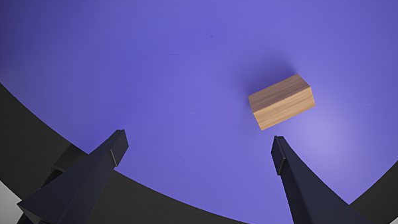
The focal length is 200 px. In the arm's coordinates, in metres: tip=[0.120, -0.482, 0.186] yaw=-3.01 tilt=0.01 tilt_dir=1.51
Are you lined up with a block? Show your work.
Block: pixel (281, 101)
Where the gripper would land: (210, 59)
Offset right in the picture ≈ 0.085 m
Offset up in the picture ≈ -0.033 m
Picture right, in the arm's axes = (cos(yaw), sin(yaw)) = (cos(-3.01), sin(-3.01)) = (-0.991, -0.131)
Picture up, in the arm's axes = (-sin(yaw), cos(yaw)) = (0.131, -0.991)
Move = offset right × picture right + offset up × picture up = 0.085 × (-0.991, -0.131) + (-0.033) × (0.131, -0.991) = (-0.089, 0.022) m
Goal = tip + move = (0.120, -0.482) + (-0.089, 0.022) = (0.031, -0.460) m
Length of the move = √((-0.089)² + 0.022²) = 0.092 m
Lined up (within 0.02 m)? 0.092 ≥ 0.02, so no
